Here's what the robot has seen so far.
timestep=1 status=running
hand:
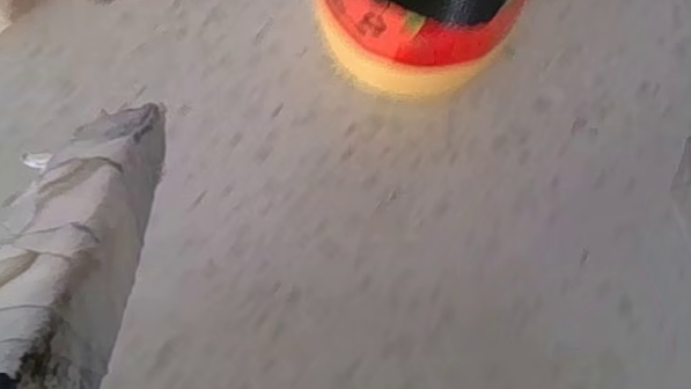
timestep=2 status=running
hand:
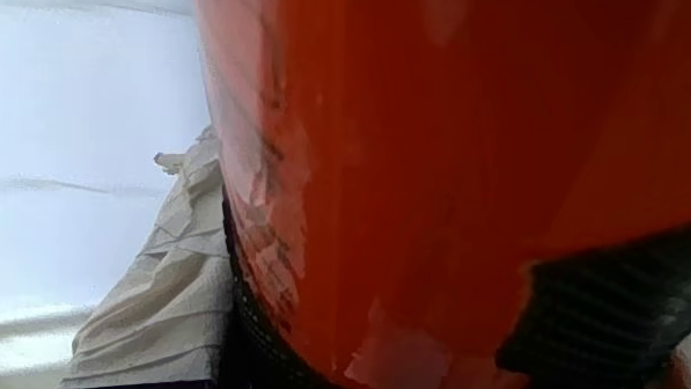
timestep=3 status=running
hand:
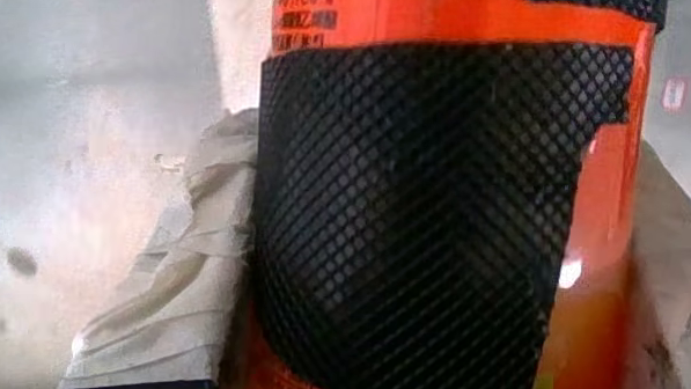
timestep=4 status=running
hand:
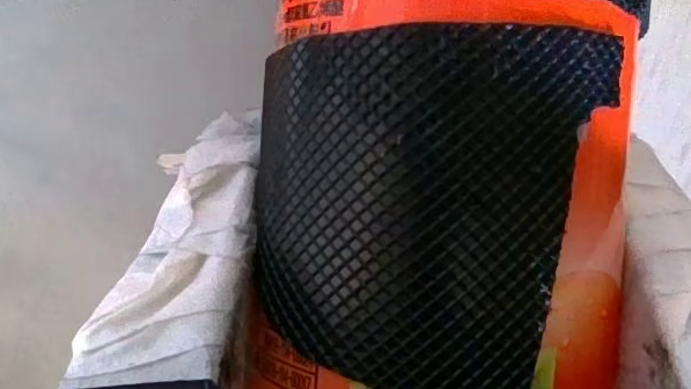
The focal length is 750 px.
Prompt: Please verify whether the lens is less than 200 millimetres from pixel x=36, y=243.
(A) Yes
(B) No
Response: B

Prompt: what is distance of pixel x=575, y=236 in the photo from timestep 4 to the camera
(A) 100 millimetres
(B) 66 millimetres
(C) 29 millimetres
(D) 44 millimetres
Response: A

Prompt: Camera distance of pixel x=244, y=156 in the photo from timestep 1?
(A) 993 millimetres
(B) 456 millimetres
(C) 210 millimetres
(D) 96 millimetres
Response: C

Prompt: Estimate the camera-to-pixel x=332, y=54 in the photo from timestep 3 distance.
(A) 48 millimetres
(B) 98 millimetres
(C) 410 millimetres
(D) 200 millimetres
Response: B

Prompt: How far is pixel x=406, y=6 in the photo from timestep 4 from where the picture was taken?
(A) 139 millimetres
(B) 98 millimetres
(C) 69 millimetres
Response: B

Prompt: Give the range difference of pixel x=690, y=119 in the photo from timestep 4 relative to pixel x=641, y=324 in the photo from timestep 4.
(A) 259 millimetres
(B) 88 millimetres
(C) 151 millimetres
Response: C

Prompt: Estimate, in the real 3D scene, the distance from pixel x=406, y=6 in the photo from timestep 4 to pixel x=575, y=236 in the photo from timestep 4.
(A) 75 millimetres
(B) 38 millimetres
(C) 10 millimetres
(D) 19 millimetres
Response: B

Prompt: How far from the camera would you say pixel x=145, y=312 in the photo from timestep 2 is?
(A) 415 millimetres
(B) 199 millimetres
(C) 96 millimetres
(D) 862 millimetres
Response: C

